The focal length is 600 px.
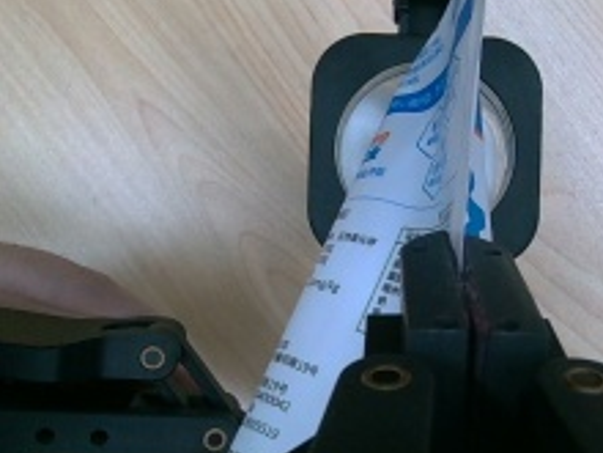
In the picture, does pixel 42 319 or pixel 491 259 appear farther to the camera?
pixel 42 319

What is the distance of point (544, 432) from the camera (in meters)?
0.067

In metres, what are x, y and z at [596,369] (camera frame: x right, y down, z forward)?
(0.038, 0.018, 0.071)

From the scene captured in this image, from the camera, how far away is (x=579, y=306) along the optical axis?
25.1 cm

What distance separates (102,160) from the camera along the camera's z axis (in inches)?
11.38

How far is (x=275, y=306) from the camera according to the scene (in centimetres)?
27.3

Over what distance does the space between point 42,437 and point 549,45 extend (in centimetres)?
24.5

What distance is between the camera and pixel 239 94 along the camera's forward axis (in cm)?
28.1

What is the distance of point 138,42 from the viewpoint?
0.950 ft

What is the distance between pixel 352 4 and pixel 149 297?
0.161 m

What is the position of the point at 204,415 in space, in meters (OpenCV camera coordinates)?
(-0.021, 0.042, 0.134)

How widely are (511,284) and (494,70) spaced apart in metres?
0.115

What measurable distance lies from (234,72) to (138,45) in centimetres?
4.5

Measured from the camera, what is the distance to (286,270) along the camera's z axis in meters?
0.273

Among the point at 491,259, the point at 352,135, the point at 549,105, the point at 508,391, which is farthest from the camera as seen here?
the point at 549,105

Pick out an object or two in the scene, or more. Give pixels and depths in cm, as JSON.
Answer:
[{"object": "black square holder", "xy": [335, 141], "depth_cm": 19.0}]

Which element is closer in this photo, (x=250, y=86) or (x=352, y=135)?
(x=352, y=135)

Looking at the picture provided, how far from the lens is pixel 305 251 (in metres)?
0.272
